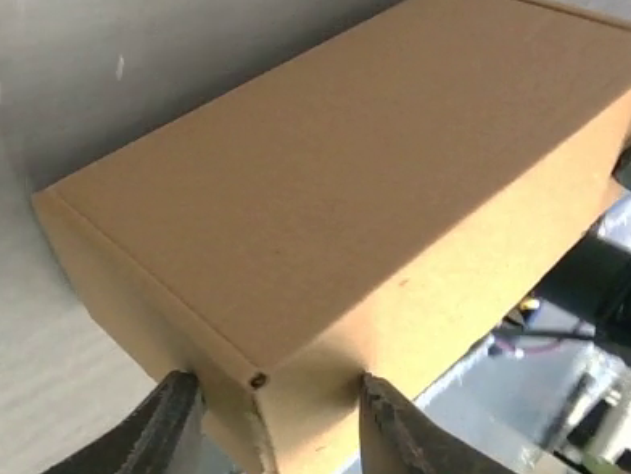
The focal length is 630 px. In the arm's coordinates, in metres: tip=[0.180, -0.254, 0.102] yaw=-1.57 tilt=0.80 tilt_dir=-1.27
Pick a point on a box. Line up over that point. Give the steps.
Box: pixel (345, 218)
Going straight down, the gripper lands at: (283, 384)
Error right in the picture ≈ 0.027 m
Error up in the picture ≈ 0.031 m
Picture right, in the arm's axes = (cos(yaw), sin(yaw)) = (cos(-1.57), sin(-1.57)) = (0.001, -1.000)
Picture up, in the arm's axes = (-sin(yaw), cos(yaw)) = (1.000, 0.001)
Move = error right * picture right + error up * picture up = 0.027 * (0.001, -1.000) + 0.031 * (1.000, 0.001) = (0.031, -0.027) m
Target = tip + move = (0.180, -0.254) + (0.031, -0.027) = (0.211, -0.281) m
Distance to move = sqrt(0.031^2 + (-0.027)^2) = 0.041 m
Lined up already (within 0.02 m)? 0.041 >= 0.02, so no
